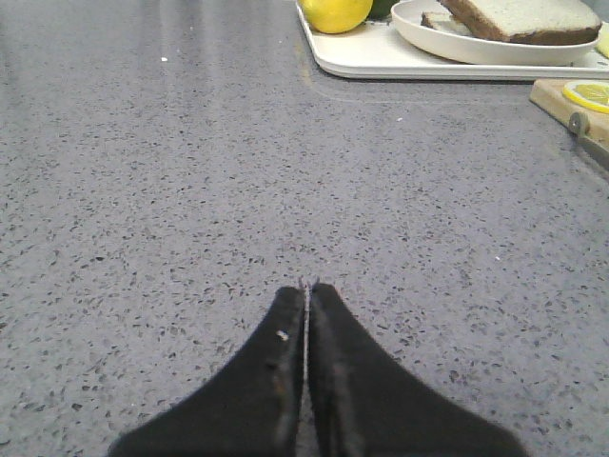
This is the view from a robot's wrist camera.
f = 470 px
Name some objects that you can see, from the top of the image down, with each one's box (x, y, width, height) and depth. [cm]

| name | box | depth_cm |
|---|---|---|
| white plate | [391, 0, 208, 66] | 51.2 |
| bread slice | [439, 0, 162, 46] | 40.9 |
| white tray | [297, 4, 312, 77] | 45.7 |
| bread slice | [421, 11, 52, 26] | 47.0 |
| wooden cutting board | [530, 79, 79, 70] | 35.2 |

